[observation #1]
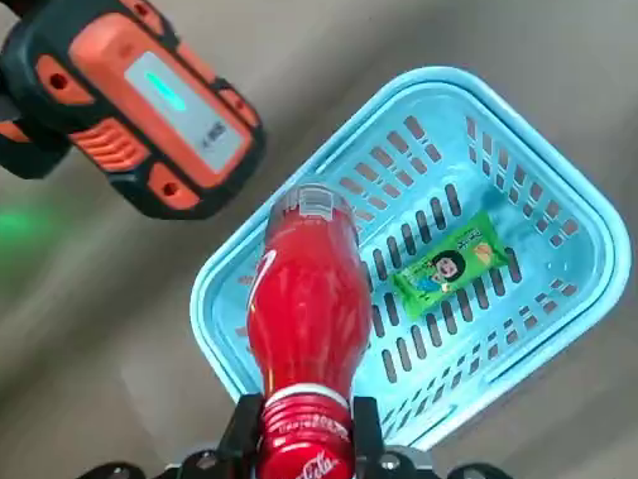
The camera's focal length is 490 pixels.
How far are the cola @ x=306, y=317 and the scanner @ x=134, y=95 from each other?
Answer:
0.120m
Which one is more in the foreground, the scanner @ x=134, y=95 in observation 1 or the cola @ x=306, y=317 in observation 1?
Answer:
the cola
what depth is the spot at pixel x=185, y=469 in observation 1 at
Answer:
0.106m
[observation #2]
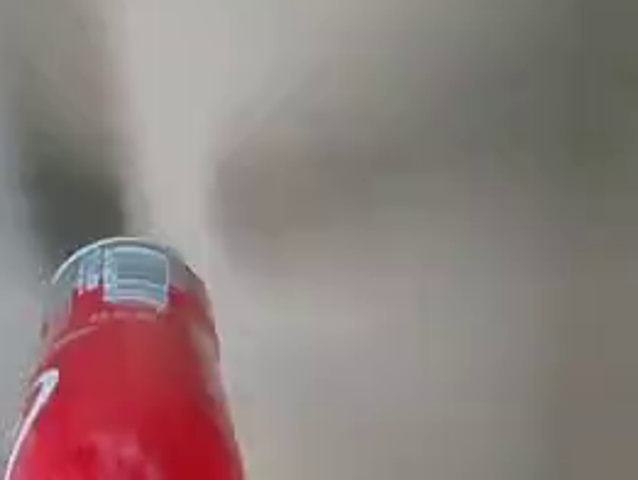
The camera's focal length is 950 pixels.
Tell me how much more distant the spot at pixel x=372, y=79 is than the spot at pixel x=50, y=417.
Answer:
0.144m
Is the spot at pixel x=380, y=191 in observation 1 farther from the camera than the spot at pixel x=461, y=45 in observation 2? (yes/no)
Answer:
yes
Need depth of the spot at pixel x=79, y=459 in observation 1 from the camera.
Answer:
0.723m
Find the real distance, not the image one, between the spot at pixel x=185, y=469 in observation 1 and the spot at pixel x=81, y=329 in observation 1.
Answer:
0.719m
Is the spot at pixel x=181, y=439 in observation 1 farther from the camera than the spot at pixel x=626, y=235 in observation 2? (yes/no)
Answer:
yes
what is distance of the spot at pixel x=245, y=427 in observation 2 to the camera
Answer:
0.364m
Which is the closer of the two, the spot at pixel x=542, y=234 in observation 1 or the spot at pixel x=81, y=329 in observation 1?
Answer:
the spot at pixel x=542, y=234 in observation 1
